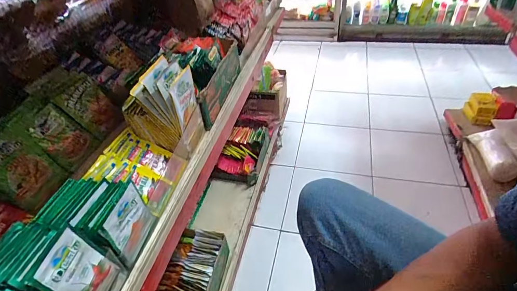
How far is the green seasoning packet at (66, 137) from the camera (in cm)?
56.2
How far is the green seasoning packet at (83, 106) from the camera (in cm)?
62.7
